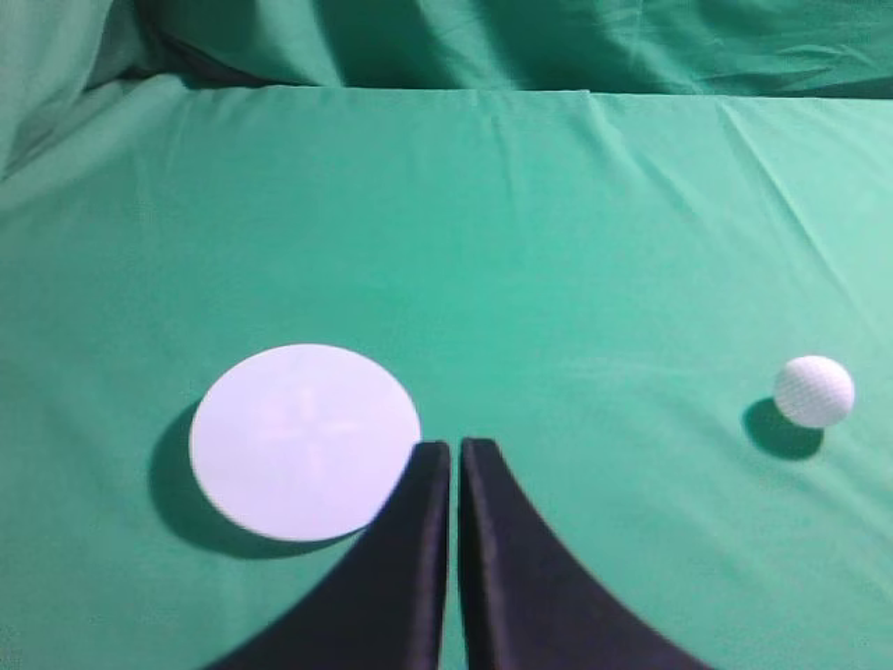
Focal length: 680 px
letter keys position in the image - No letter keys in view.
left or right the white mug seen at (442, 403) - Not in view.
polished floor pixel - Not in view.
